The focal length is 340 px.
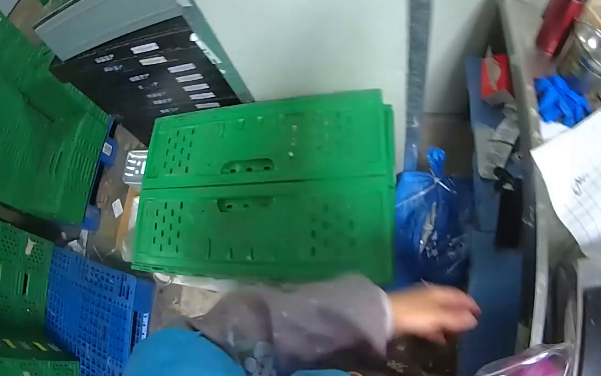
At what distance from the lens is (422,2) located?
443 mm

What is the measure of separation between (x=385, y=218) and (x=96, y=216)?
1.812 meters

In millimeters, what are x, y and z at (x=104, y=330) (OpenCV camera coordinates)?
(-1027, 733, 1394)

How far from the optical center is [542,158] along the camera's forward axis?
48.5cm

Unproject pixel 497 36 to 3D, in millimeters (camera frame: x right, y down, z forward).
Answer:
(587, -458, 809)

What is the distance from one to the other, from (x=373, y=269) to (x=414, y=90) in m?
0.391

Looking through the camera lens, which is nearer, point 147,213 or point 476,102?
point 147,213

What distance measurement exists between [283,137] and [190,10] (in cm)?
33.7

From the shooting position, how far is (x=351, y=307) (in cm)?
30.7

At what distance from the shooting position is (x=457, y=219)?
3.255 ft

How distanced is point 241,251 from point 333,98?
0.380 m

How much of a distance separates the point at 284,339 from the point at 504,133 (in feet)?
2.681

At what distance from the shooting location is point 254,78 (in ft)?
2.309

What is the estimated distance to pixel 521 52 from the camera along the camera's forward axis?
57.0 centimetres

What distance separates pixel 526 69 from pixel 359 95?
0.373 metres

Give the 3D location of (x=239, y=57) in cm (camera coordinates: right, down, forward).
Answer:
(-12.8, -26.0, 63.3)

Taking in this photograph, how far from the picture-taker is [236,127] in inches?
30.37

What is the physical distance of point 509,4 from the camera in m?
0.639

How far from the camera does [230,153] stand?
0.758 m
